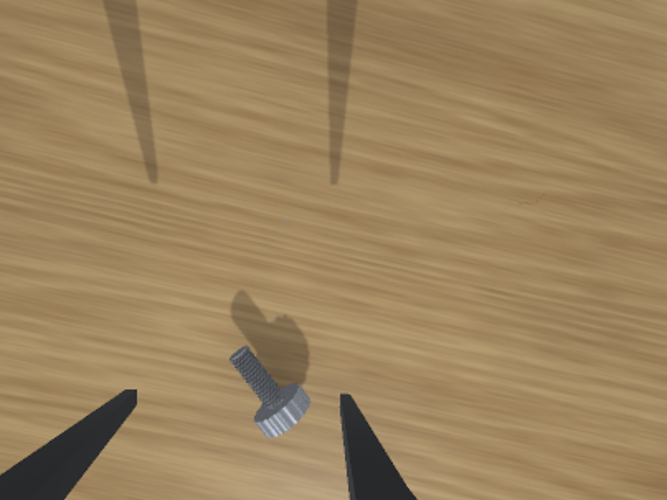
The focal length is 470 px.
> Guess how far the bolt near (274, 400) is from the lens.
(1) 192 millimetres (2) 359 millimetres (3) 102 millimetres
(1)
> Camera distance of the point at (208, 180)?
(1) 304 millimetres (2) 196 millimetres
(2)
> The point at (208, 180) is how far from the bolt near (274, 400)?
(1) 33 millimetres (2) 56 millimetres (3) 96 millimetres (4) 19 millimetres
(3)
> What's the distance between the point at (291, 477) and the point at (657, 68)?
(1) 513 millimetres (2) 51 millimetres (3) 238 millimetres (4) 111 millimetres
(3)
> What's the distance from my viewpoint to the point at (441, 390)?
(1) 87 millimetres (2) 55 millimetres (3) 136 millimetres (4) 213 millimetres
(4)
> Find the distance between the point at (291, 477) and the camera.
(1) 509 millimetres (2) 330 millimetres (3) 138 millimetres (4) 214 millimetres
(4)
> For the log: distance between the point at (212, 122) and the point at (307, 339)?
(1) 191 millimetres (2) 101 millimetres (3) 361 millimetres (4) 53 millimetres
(2)
